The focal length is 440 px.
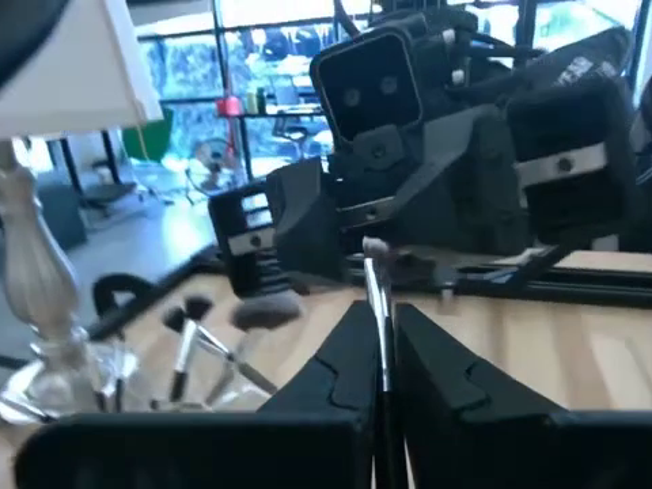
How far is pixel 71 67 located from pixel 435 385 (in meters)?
0.324

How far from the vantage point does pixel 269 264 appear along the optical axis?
0.756 feet

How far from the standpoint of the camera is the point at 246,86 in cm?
453.0

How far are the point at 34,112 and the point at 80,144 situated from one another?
191.40 inches

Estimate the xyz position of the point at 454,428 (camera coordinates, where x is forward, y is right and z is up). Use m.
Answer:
(0.059, 0.018, -0.025)

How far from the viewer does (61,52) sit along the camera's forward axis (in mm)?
291

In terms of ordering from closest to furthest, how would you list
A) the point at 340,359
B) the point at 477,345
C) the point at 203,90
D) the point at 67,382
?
the point at 340,359, the point at 67,382, the point at 477,345, the point at 203,90

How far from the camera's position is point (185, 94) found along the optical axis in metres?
4.747

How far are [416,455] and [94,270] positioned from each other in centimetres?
330.3

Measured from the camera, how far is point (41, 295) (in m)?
0.399

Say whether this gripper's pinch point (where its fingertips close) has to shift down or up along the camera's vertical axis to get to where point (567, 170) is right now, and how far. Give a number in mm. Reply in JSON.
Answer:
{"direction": "up", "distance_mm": 49}

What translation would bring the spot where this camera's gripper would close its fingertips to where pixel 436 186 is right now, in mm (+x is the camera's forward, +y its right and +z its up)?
(32, 21, 39)

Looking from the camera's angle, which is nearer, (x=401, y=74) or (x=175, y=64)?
(x=401, y=74)

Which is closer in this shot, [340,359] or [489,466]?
[489,466]

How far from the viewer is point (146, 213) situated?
4.181 metres

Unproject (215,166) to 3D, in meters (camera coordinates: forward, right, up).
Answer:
(4.442, -1.098, 0.779)

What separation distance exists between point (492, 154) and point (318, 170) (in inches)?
2.84

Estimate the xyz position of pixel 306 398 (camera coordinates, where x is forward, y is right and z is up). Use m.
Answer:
(0.062, -0.003, -0.022)

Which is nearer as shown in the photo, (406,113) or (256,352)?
(406,113)

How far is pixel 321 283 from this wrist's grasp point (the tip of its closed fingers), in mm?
52

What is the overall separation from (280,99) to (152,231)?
187.4cm

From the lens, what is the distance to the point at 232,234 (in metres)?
0.225

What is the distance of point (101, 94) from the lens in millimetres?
309

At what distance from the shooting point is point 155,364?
1.701 feet

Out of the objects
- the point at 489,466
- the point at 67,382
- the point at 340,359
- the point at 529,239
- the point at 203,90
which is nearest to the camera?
the point at 489,466

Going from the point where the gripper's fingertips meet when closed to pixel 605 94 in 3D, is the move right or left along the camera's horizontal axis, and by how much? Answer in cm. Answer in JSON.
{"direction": "right", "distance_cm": 8.8}

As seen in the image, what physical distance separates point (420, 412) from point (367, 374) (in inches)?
0.58
